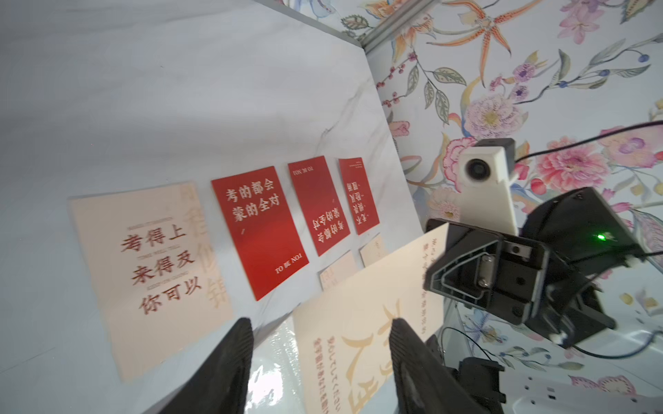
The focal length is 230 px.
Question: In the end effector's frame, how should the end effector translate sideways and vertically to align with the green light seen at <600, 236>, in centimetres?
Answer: Move 24.5 centimetres to the right and 3.3 centimetres down.

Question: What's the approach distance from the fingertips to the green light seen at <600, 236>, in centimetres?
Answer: That'd be 11.1 centimetres.

